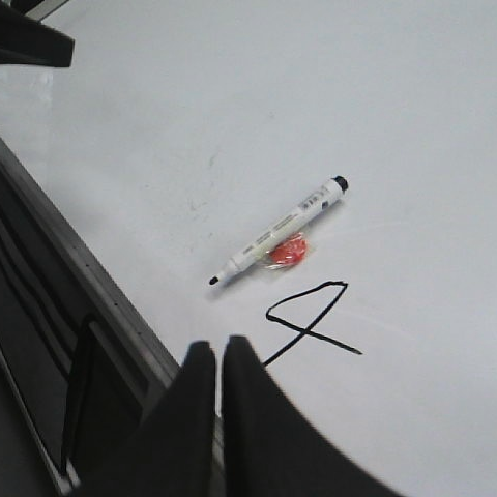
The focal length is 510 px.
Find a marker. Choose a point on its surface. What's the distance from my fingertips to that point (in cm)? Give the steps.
Where the fingertips would meet: pixel (225, 375), depth ≈ 11.7 cm
Marker: pixel (332, 191), depth ≈ 40.6 cm
Forward = object depth - fingertip depth = 40.6 - 11.7 = 28.9 cm
Right of the fingertips ≈ 8.8 cm
Down from the fingertips ≈ -6.9 cm
Distance = sqrt(forward^2 + right^2 + down^2) = sqrt(28.9^2 + 8.8^2 + (-6.9)^2) = 31.0 cm
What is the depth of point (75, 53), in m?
0.728
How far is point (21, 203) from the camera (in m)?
0.651
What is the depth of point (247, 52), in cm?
56.0
